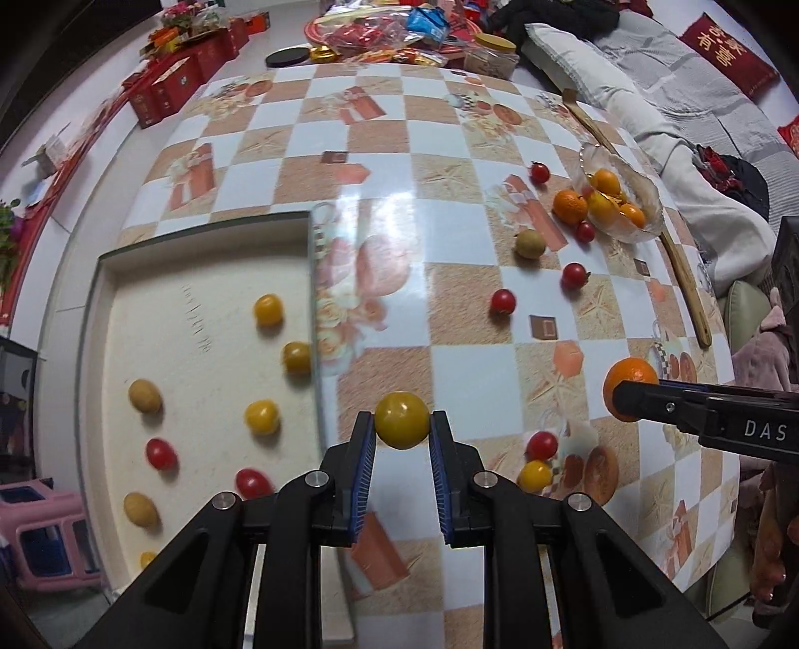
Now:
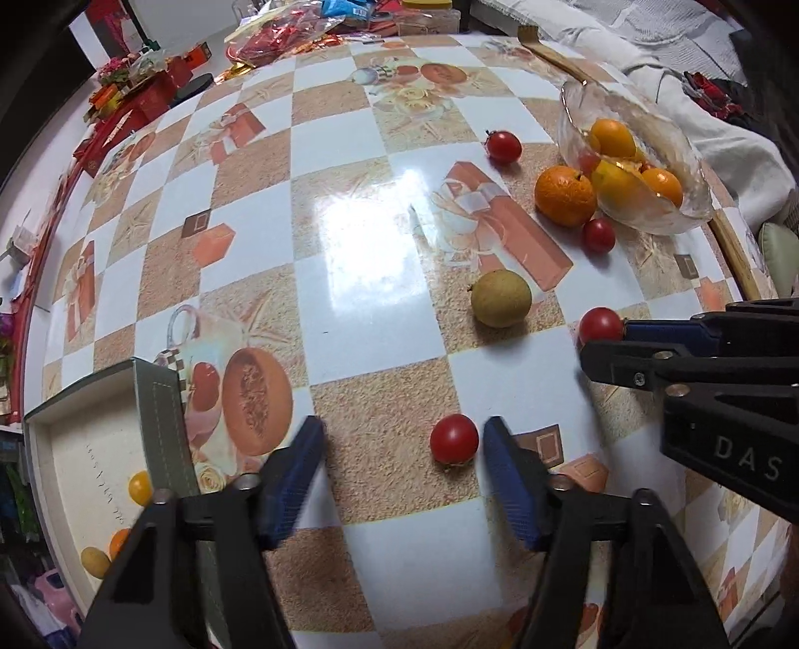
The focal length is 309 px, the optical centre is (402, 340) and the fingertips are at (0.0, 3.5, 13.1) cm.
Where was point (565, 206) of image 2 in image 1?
[569, 211]
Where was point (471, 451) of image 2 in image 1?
[512, 309]
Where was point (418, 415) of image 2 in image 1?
[482, 290]
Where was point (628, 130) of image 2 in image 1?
[618, 179]
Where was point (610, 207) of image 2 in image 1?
[595, 219]
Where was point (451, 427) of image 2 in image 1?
[503, 293]
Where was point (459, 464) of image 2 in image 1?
[506, 314]
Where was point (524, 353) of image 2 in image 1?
[538, 277]
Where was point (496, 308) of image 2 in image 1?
[529, 246]
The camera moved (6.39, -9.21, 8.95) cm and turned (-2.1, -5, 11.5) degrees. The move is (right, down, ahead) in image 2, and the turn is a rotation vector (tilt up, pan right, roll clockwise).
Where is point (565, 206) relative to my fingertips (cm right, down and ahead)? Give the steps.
In image 1: (569, 211)
Lens distortion: too large to triangulate
Estimated depth ≈ 13.4 cm
Right of the camera ≈ 8.5 cm
Down from the camera ≈ -7.0 cm
Offset = (right, down, depth) - fingertips = (8.5, -7.0, 13.4) - (0.0, 3.5, 13.1) = (8.5, -10.5, 0.3) cm
Would closing now pinch that exact spot? no
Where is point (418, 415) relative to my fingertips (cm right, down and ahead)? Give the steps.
In image 1: (482, 290)
Lens distortion: small
Without the rotation = (482, 290) rotated by (2.1, 5, -11.5) degrees = (499, 259)
Disparity in y = 259 - 415 = -156 px
Pixels from centre = 259 - 340 = -81 px
Depth = (focal length × move down - pixels from centre × move ahead) / disparity = (309 × (-9.21) - (-81) × 8.95) / (-156) = (-2845.89 - (-724.95)) / (-156) = -2120.94 / (-156) = 13.6 cm
Right of the camera = (x - centre x) × depth / focal length = (418 - 402) × 13.6 / 309 = 0.7 cm
Down from the camera = (y - centre y) × depth / focal length = (415 - 340) × 13.6 / 309 = 3.3 cm
Offset = (right, down, depth) - fingertips = (0.7, 3.3, 13.6) - (0.0, 3.5, 13.1) = (0.7, -0.2, 0.5) cm
Would closing now pinch that exact spot? maybe
